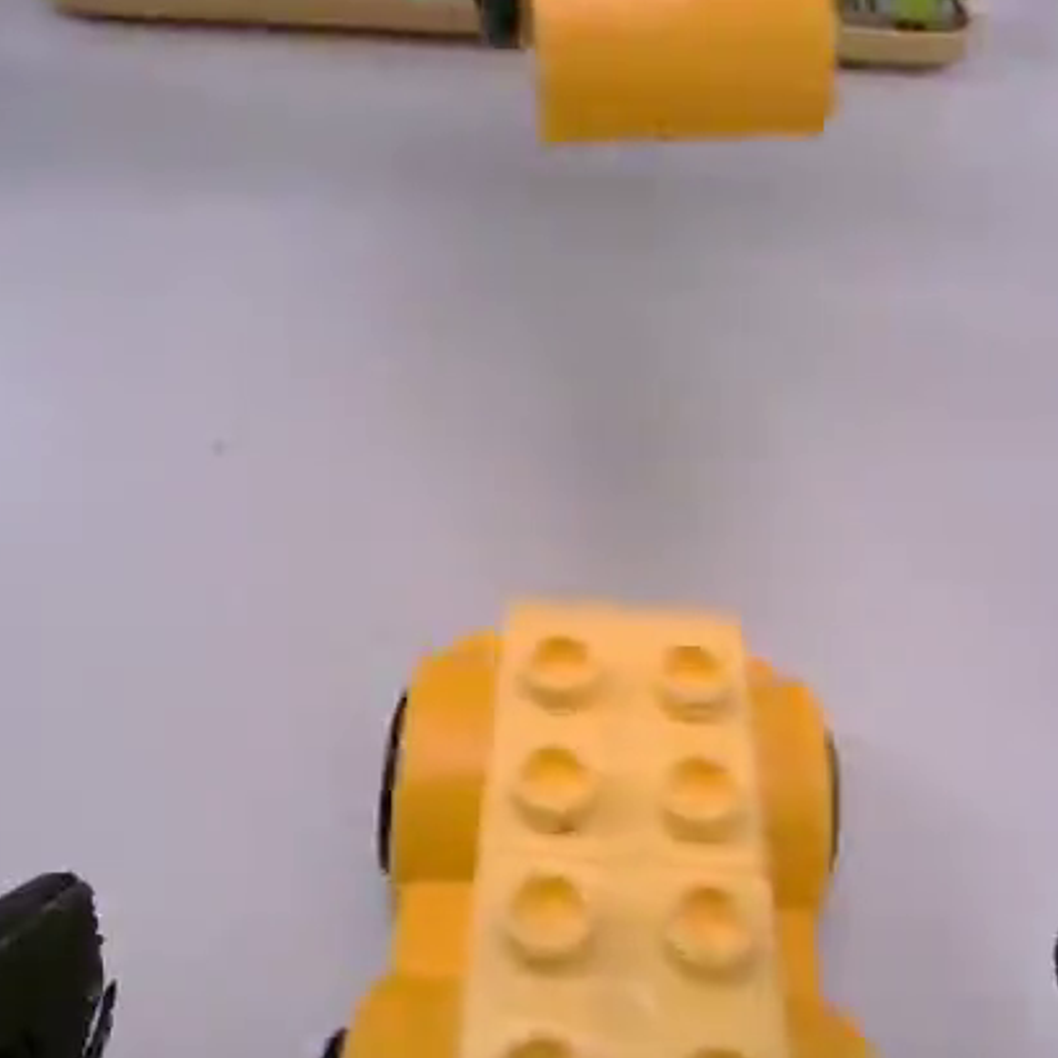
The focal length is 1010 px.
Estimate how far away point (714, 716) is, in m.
0.126
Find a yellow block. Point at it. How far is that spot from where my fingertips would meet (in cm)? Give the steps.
Where the fingertips would meet: pixel (587, 925), depth ≈ 9.5 cm
Yellow block: pixel (670, 29), depth ≈ 10.7 cm
Forward = object depth - fingertip depth = 10.7 - 9.5 = 1.2 cm
Right of the fingertips ≈ 0.9 cm
Down from the fingertips ≈ -9.1 cm
Straight-line distance = sqrt(forward^2 + right^2 + down^2) = sqrt(1.2^2 + 0.9^2 + (-9.1)^2) = 9.2 cm
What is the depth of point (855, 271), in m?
0.291
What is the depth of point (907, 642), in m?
0.190
